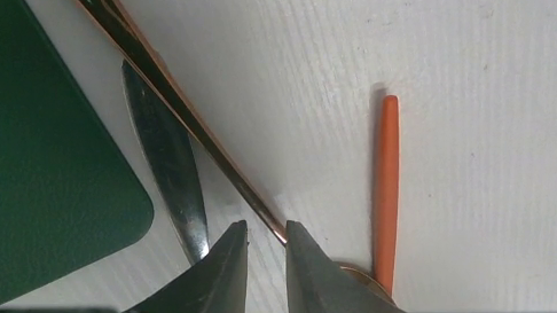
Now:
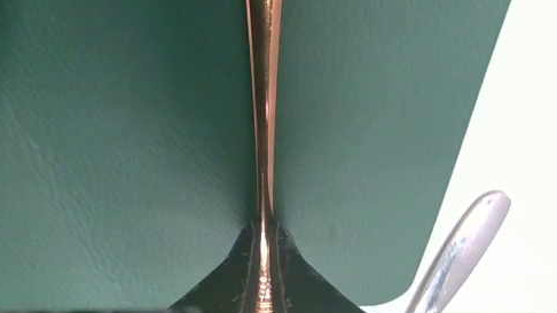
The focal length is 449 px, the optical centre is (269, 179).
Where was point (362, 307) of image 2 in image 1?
[121, 250]
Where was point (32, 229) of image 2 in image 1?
out of view
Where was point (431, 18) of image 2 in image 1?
out of view
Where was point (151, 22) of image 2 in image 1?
out of view
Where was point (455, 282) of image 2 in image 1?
[192, 181]
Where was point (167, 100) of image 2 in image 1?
out of view
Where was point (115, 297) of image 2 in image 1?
out of view
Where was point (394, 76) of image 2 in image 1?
out of view
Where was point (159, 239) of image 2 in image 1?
out of view
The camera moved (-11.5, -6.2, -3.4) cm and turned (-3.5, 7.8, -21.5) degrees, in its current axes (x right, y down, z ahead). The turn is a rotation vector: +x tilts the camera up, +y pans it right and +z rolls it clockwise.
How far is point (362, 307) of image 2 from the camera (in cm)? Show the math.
In image 1: (121, 250)
Lens distortion: small
Corrected for the turn = (121, 250) rotated by (3.5, -7.8, 21.5) degrees = (40, 152)
Shift in x = 40 − 362 = -322 px
Pixels from centre = 40 − 269 = -229 px
Depth = (focal length × move right − pixels from centre × move ahead) ÷ shift = (449 × (-11.5) − (-229) × (-3.4)) ÷ (-322) = (-5163.5 − 778.6) ÷ (-322) = -5942.1 ÷ (-322) = 18.5 cm
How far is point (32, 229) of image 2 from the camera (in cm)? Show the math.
In image 1: out of view, so can't triangulate
Depth by eye ≈ 14.5 cm
